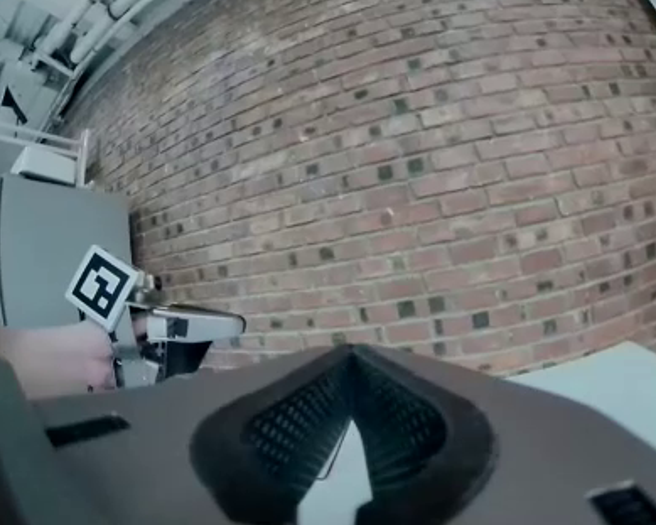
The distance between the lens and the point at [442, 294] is 58.9 cm.
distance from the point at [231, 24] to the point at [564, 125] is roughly 122.9 cm
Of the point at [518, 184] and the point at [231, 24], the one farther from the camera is the point at [231, 24].
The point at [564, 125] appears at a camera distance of 42.5 cm.
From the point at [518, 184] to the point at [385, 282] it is 41.4 cm.
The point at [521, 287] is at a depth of 52.0 cm.
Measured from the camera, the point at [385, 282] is 63.5 cm away.
